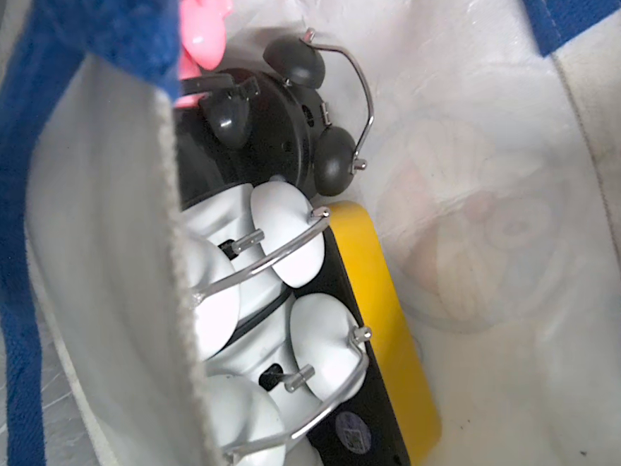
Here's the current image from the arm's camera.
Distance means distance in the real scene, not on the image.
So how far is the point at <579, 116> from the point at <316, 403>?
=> 0.159 meters.
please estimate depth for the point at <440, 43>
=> 0.233 meters.
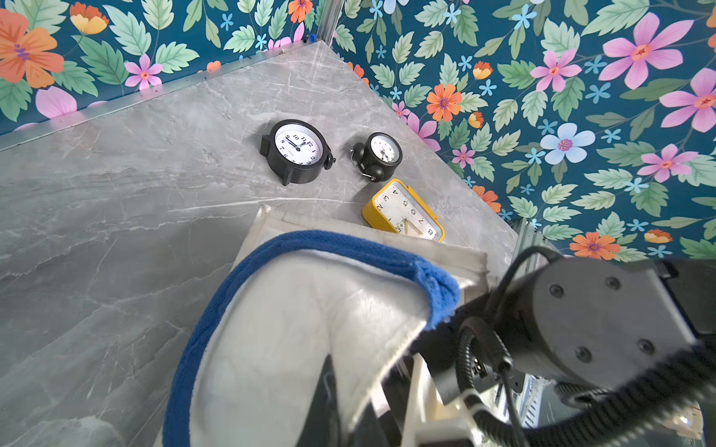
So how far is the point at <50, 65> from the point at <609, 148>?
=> 0.915 meters.
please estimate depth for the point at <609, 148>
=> 0.488 meters.
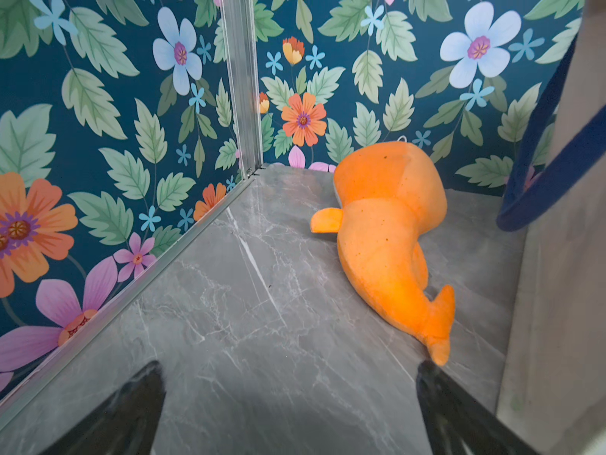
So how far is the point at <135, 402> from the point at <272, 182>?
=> 0.397 meters.
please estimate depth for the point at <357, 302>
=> 0.240 meters.
